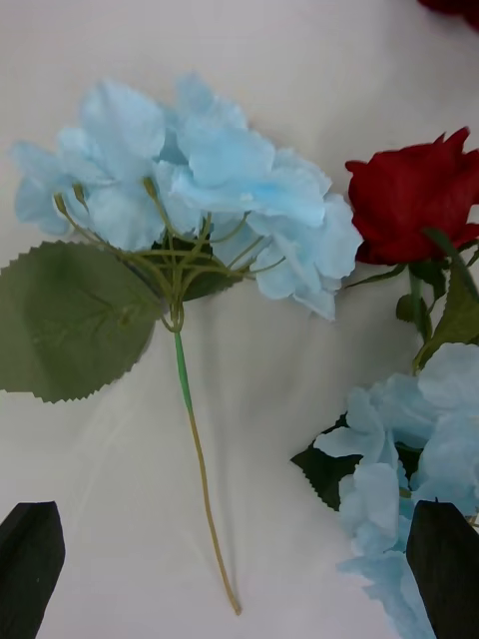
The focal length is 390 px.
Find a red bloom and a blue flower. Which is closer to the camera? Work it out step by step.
Red bloom: at (414, 211), depth ≈ 19.3 cm
Blue flower: at (190, 190), depth ≈ 15.3 cm
Compare the depths: 15.3 < 19.3
Answer: blue flower
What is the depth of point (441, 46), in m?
0.247
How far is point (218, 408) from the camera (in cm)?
24.9
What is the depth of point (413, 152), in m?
0.202
